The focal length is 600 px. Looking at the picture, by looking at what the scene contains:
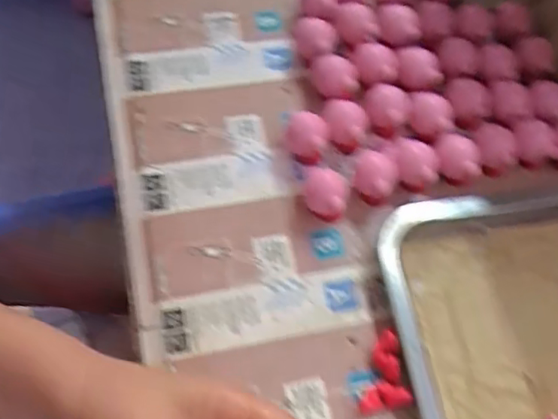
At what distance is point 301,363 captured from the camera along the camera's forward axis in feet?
1.184

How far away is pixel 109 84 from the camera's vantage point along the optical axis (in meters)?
0.451

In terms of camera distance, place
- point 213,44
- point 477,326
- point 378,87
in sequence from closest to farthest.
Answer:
point 477,326 → point 378,87 → point 213,44

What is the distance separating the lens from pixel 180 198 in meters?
0.406

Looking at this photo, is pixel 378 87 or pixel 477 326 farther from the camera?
pixel 378 87

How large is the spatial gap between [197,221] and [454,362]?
18.8cm

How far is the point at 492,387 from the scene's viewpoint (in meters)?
0.360

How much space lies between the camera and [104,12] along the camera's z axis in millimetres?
487

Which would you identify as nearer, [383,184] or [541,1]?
[383,184]

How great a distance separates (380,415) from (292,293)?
9.2 centimetres

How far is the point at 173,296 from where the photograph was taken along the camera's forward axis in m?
0.376

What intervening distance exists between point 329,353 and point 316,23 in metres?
0.242

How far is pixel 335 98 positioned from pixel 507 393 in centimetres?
22.5

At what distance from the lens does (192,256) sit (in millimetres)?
389

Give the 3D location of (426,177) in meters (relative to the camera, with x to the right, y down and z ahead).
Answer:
(0.097, -0.021, 0.393)

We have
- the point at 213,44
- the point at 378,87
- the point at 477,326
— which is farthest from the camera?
the point at 213,44

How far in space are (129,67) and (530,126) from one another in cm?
29.2

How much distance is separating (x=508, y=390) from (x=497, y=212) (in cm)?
11.6

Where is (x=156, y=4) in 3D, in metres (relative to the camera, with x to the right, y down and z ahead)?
(-0.099, -0.166, 0.495)

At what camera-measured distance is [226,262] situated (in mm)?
390

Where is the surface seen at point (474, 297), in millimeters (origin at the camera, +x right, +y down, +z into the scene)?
(128, 58, 388)

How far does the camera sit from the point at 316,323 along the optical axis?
1.230ft

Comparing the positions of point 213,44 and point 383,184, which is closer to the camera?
point 383,184
